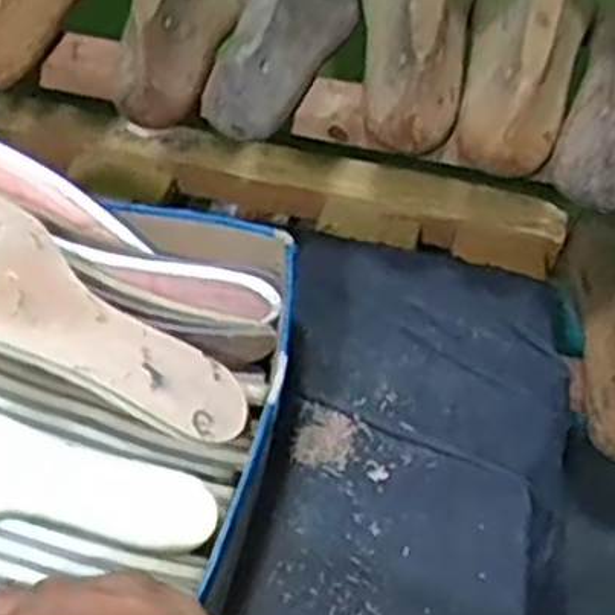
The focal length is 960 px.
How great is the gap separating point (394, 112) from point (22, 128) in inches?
18.73

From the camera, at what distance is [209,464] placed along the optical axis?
587mm

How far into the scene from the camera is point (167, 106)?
23.02 inches

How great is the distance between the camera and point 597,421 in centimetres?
74.0

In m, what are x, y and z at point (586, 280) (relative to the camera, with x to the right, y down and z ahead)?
(0.231, -0.023, 0.810)

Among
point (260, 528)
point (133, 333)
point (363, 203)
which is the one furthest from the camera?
point (363, 203)

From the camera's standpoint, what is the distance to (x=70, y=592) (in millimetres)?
436

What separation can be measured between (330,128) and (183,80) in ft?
0.322

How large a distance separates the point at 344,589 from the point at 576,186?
11.92 inches

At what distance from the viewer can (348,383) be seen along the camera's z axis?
744mm

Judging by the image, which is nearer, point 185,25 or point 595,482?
point 185,25

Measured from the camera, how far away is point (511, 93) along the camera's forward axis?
547 millimetres

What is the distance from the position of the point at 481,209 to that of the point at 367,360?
17.7 centimetres

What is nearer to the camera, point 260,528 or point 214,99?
point 214,99

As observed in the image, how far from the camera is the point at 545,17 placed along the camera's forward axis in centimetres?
55.9

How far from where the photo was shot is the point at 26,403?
22.88 inches

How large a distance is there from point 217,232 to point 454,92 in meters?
0.171

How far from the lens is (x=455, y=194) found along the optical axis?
0.831 meters

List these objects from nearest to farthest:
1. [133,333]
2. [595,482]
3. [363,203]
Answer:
1. [133,333]
2. [363,203]
3. [595,482]

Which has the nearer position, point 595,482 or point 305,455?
point 305,455

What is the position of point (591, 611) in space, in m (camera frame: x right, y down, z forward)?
(0.264, 0.283, 0.921)

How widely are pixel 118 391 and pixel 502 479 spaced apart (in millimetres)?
317

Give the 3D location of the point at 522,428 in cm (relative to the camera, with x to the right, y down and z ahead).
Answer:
(16.0, 9.0, 72.9)
